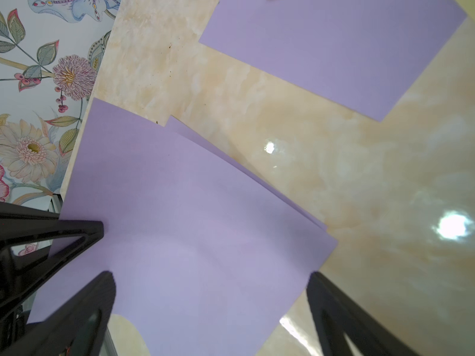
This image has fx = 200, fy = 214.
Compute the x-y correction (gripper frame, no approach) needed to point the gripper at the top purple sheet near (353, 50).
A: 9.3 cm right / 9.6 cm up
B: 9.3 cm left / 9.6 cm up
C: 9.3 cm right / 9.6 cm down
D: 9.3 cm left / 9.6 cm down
A

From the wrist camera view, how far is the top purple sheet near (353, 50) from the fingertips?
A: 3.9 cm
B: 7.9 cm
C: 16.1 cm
C

